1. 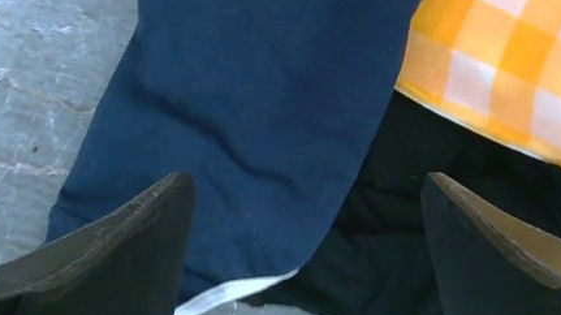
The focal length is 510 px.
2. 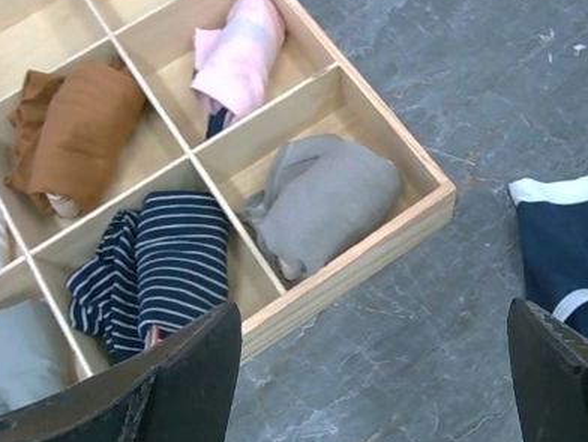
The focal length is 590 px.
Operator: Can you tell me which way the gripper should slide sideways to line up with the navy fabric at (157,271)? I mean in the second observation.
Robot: Left.
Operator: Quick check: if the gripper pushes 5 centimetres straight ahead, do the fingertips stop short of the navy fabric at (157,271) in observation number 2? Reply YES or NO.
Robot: YES.
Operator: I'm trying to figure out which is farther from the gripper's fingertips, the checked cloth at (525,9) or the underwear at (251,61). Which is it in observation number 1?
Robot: The checked cloth.
